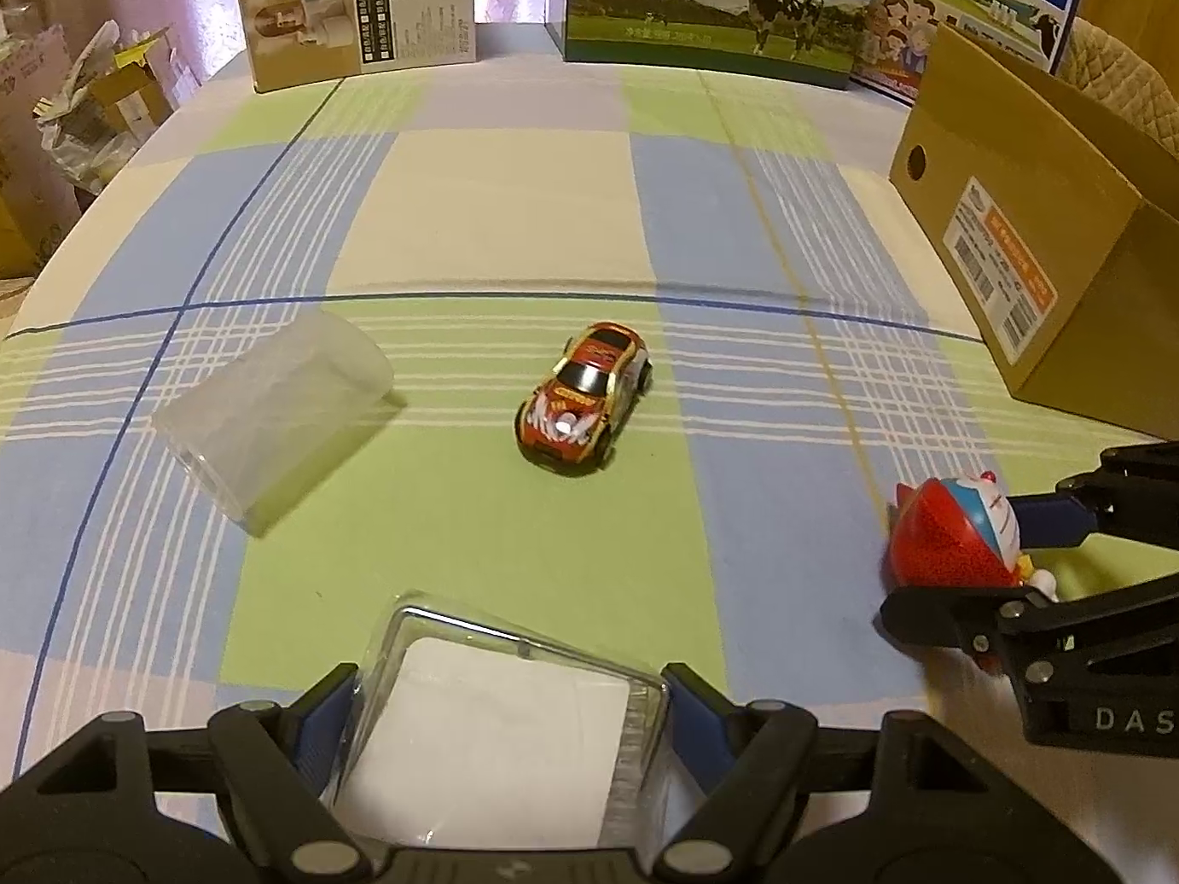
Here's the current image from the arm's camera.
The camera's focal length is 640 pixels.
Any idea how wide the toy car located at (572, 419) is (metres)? 0.030 m.
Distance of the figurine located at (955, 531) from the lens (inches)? 5.9 in.
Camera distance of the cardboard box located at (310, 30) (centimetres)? 35.9 cm.
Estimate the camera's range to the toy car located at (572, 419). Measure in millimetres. 201 mm.
